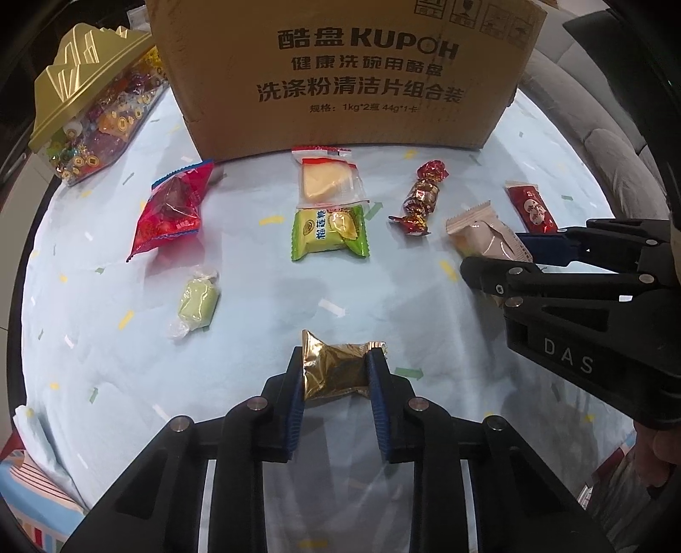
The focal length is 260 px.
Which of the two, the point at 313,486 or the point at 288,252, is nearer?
the point at 313,486

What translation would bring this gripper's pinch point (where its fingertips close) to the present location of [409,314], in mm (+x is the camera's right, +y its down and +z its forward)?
(38, -22, 5)

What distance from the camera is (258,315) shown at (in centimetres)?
13.3

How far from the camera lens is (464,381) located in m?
0.123

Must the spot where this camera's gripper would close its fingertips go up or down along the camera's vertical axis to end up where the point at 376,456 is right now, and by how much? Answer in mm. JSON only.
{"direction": "down", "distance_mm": 48}

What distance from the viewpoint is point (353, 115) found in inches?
5.76

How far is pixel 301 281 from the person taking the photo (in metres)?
0.140

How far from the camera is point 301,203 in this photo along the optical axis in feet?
0.508

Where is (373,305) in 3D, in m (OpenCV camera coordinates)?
(0.019, 0.009, 0.137)

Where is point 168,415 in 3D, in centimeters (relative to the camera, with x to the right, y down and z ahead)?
(-9.4, 7.1, 11.2)

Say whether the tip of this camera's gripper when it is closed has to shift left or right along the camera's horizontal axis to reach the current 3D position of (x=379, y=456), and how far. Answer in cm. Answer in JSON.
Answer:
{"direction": "right", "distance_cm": 2.1}

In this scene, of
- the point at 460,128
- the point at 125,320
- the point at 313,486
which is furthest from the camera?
the point at 460,128

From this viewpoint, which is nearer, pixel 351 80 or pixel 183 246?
pixel 351 80

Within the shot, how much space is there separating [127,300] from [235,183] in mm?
110

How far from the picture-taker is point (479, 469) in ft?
0.183

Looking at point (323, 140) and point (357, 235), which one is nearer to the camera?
point (357, 235)

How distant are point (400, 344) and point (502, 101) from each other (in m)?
0.190

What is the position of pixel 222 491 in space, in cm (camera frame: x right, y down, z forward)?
(-2.6, 4.6, 4.2)

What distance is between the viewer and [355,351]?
0.117m

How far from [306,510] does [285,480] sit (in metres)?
0.022

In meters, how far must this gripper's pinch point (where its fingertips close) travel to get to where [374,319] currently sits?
0.028

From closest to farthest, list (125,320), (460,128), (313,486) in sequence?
(313,486), (125,320), (460,128)

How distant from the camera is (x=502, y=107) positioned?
0.437 feet

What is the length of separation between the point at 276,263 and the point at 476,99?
180mm

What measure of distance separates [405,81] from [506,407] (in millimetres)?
205

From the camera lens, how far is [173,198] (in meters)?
0.131

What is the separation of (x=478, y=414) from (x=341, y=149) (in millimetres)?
196
